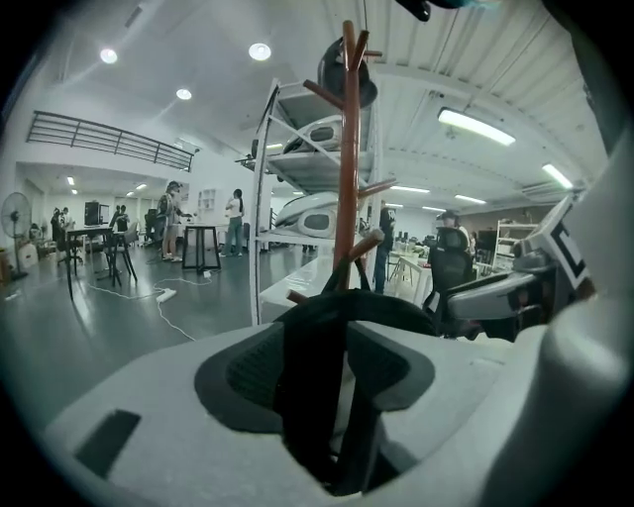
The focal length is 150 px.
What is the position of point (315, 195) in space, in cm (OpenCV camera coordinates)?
(-0.7, -28.2, 74.0)

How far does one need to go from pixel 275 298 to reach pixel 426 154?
3905mm

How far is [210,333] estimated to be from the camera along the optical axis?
903 millimetres

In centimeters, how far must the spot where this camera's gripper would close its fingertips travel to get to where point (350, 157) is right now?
24.1

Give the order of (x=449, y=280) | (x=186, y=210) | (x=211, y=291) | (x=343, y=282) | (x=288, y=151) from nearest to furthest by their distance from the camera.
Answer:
(x=343, y=282) < (x=288, y=151) < (x=449, y=280) < (x=211, y=291) < (x=186, y=210)

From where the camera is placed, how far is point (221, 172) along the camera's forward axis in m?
4.101

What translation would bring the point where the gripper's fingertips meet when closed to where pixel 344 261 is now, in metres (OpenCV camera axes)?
(0.036, -0.035, 0.124)

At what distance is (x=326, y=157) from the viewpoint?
65.4 centimetres

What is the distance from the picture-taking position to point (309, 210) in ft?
2.353

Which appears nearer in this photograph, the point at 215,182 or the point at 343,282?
the point at 343,282

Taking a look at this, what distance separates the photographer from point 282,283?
1068 millimetres

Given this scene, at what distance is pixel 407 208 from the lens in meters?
4.213

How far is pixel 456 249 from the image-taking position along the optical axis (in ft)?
2.688

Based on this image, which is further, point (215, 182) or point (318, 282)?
point (215, 182)

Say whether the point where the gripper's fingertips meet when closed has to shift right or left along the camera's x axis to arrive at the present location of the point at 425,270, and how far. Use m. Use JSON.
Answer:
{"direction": "right", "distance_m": 1.163}

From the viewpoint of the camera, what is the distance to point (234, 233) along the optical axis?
3.369 meters

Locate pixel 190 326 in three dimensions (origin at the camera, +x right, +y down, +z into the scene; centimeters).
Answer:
(-101.5, 61.3, 91.3)

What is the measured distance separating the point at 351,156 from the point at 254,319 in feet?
3.056

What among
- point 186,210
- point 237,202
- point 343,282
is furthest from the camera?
point 186,210

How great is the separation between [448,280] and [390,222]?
1.353 meters

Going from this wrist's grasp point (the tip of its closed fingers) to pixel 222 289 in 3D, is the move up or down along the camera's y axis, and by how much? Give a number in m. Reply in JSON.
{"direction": "down", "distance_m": 0.439}

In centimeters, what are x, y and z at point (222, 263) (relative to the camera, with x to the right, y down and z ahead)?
(-187.4, 26.9, 267.6)

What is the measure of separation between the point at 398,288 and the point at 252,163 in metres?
5.584

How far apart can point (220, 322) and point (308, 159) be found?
136.9cm

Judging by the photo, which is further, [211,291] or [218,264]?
[218,264]

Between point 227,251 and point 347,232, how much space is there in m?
3.829

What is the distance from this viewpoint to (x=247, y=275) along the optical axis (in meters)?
2.244
